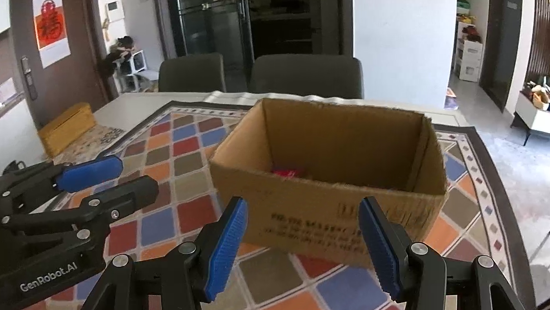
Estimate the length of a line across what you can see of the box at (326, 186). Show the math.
Real size ≈ 19.6 cm
Edges: (320, 257), (335, 104)
Apparent size = √((335 - 320)² + (257 - 104)²) = 154 px
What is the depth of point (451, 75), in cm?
305.7
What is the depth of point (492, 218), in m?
0.29
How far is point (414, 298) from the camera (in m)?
0.05
